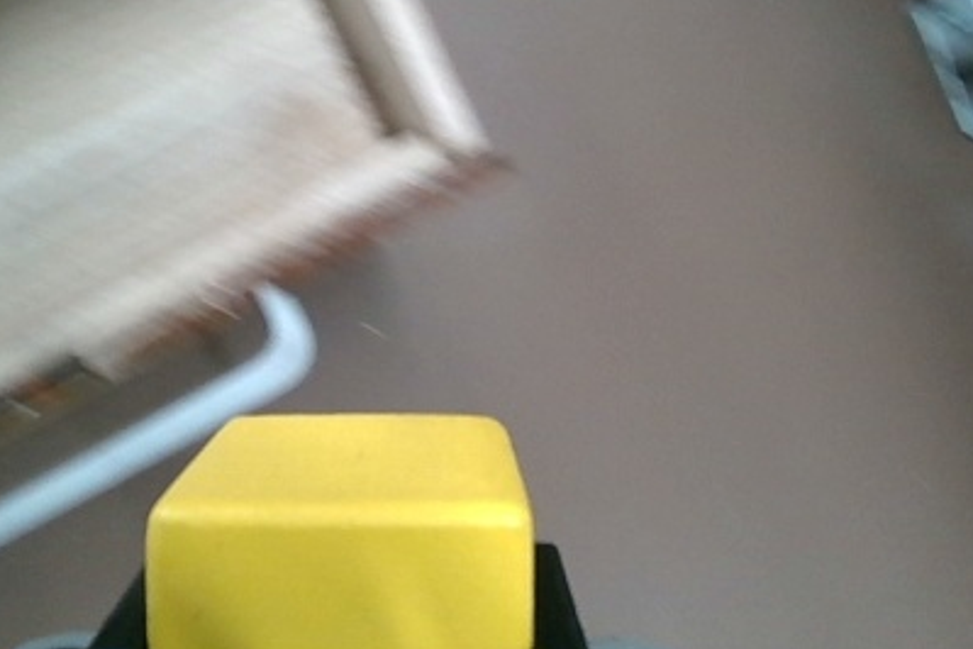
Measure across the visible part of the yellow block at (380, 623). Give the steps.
True span ≈ 4.9 cm
Edge pixels: (149, 623), (530, 623)
Span in the image = 530 − 149 = 381 px
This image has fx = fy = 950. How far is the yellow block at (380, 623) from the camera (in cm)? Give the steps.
Depth = focal length × true span ÷ span in the image = 950 × 4.9 ÷ 381 = 12.2 cm
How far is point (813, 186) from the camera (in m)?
0.535
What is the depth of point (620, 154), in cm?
50.9
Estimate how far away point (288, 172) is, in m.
0.347
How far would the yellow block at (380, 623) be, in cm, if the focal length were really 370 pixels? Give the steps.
Depth = focal length × true span ÷ span in the image = 370 × 4.9 ÷ 381 = 4.8 cm
